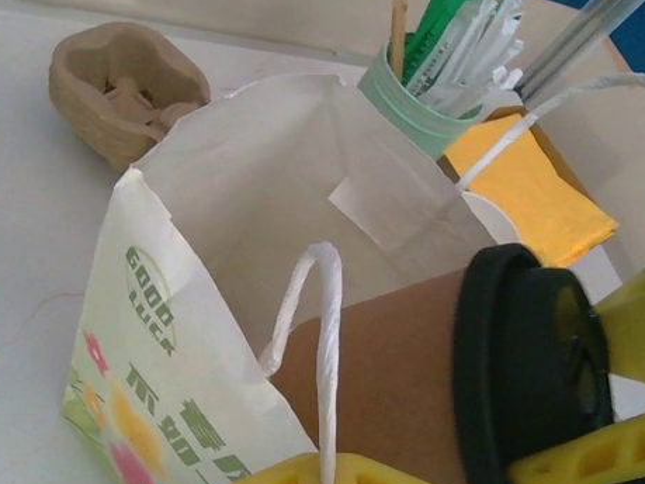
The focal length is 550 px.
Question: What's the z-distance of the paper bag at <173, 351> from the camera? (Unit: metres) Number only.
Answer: 0.172

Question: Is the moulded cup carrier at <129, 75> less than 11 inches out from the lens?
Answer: No.

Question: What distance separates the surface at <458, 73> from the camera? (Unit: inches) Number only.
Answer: 19.6

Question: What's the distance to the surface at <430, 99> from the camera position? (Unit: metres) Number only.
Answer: 0.500

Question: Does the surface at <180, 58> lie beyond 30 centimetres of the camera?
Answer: Yes.

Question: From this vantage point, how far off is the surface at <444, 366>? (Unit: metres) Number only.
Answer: 0.137

